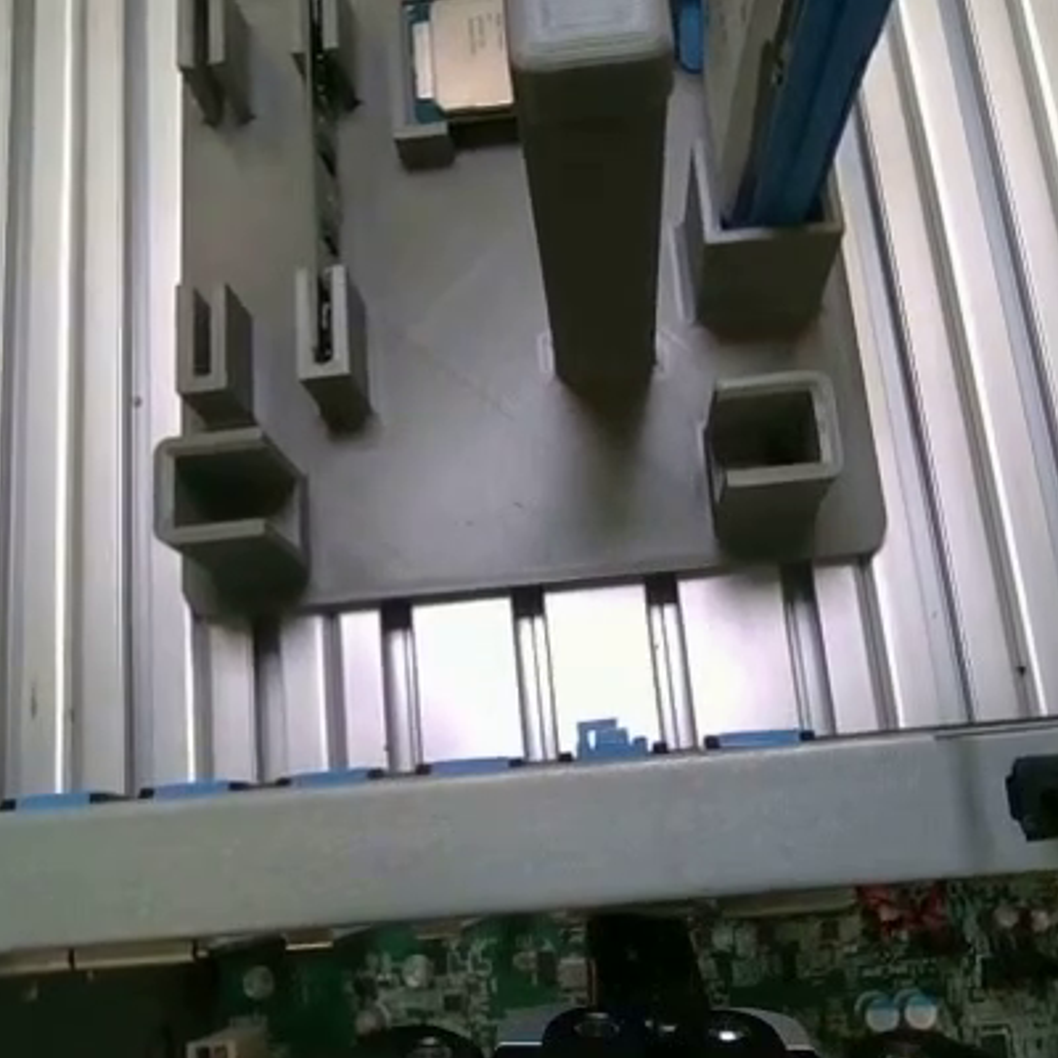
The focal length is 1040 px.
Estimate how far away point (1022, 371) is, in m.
0.315
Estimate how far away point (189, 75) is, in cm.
31.9
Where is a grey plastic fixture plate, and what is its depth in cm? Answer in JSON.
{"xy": [482, 480], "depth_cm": 31.0}
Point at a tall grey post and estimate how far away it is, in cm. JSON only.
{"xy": [588, 48], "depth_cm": 17.8}
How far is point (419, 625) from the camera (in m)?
0.307
